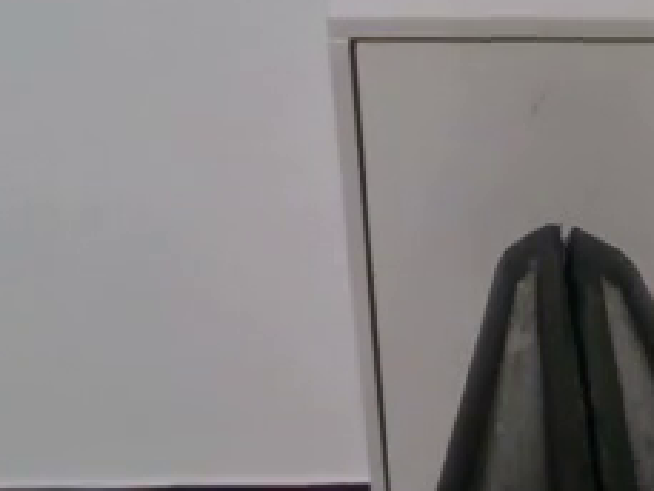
Q1. What depth does the camera see the point at (x=64, y=258) at? Roughly is fine.
A1. 94 centimetres

Q2. Is the point at (x=87, y=446) nearer the camera than the point at (x=49, y=52) is?
A2. no

Q3. depth of the point at (x=89, y=224)
Roughly is fine.
A3. 92 centimetres

